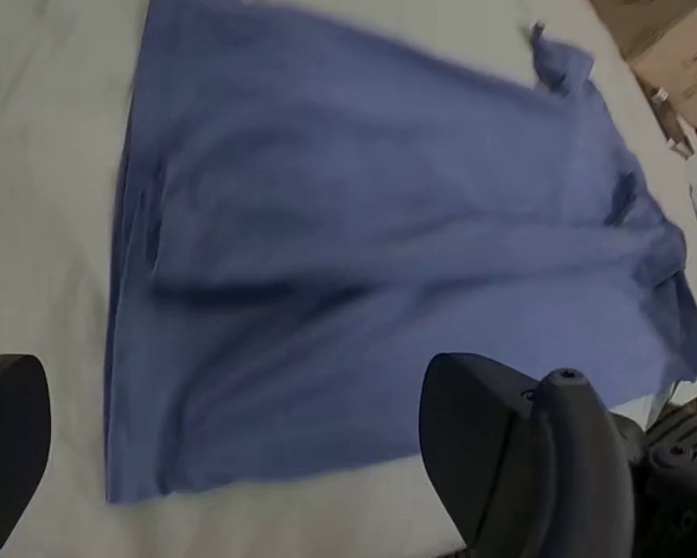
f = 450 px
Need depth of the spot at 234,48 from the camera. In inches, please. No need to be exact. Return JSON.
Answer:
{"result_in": 10}
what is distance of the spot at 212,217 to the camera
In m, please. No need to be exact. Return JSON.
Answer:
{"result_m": 0.22}
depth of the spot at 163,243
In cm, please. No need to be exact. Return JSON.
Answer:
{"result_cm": 20}
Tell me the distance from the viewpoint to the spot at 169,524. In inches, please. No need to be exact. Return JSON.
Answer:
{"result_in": 7}
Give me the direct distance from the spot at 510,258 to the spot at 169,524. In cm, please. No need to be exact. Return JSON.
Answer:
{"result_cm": 28}
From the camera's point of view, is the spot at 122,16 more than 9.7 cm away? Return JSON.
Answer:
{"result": true}
